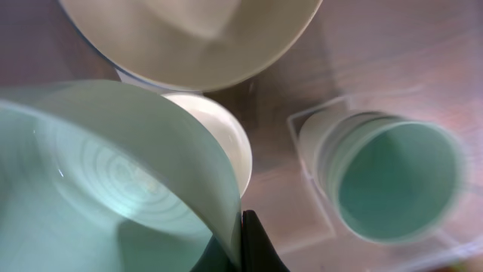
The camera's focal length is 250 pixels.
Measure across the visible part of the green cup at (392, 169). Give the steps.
Physical span ≈ 7.4 cm
Edge pixels: (364, 123), (429, 229)
Span in pixels = √((429 − 364)² + (229 − 123)²) = 124 px
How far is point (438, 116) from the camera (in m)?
0.27
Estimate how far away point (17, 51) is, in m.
0.24
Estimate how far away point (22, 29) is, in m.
0.24
